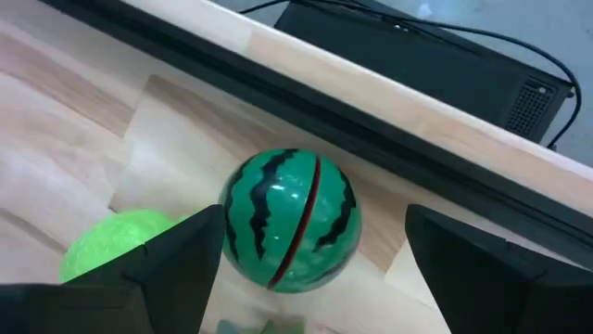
To get the light green fruit located at (116, 243) sliding away from the toy watermelon located at (289, 220), which side of it do I hit, left or right, camera view?
a. right
b. left
a. right

To give the light green fruit located at (116, 243) more sideways clearance from the toy watermelon located at (289, 220), which way should the light green fruit located at (116, 243) be slid in the image, right or left?
a. right
b. left
b. left

